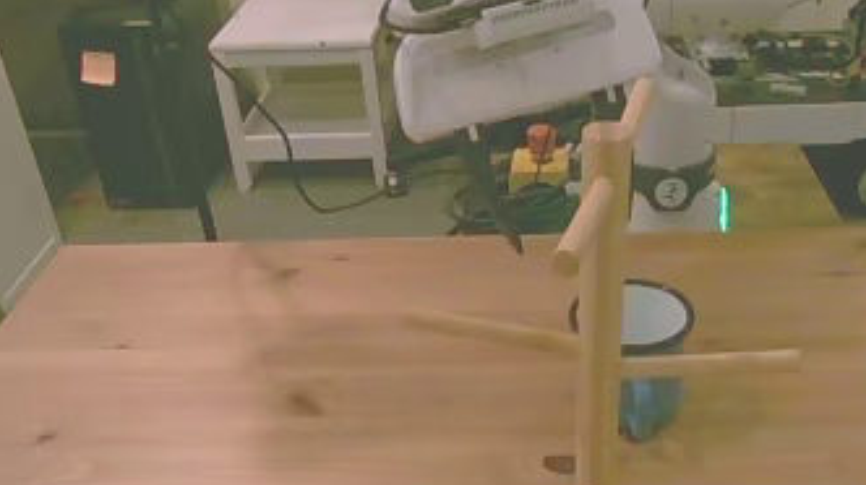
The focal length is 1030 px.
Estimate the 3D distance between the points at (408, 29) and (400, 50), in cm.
1.6
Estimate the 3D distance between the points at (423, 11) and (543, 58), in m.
0.094
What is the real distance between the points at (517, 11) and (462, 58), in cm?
5.1
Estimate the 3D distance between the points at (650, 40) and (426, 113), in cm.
17.8
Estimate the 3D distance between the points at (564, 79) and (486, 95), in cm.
6.0
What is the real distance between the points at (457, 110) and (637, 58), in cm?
14.1
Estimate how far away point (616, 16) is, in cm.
76.3
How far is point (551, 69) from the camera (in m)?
0.756
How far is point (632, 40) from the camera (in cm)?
76.6
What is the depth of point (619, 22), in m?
0.764
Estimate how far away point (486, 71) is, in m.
0.747
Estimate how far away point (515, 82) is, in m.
0.751
